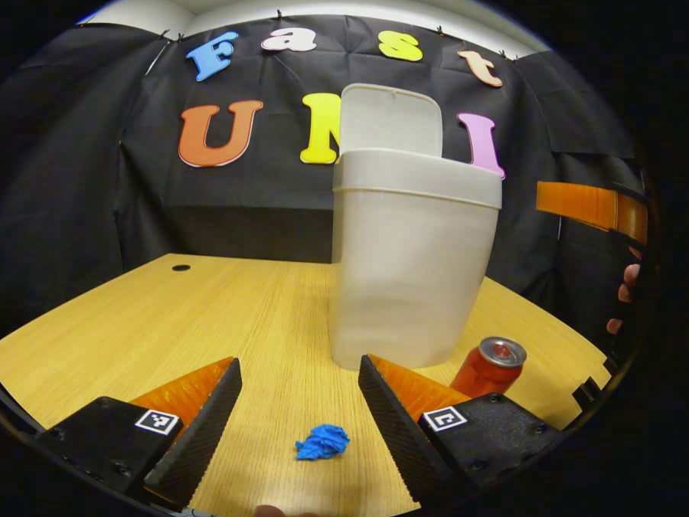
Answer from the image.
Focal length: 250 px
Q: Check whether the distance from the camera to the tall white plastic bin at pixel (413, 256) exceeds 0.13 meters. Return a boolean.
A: True
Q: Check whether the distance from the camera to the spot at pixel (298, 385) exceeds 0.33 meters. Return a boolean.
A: False
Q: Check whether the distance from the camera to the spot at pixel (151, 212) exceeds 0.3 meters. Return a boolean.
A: True
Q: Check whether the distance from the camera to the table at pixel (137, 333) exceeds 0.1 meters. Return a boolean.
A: True
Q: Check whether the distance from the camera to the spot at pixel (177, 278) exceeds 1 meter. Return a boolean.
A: False
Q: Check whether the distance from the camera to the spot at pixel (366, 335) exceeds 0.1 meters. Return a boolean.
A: True
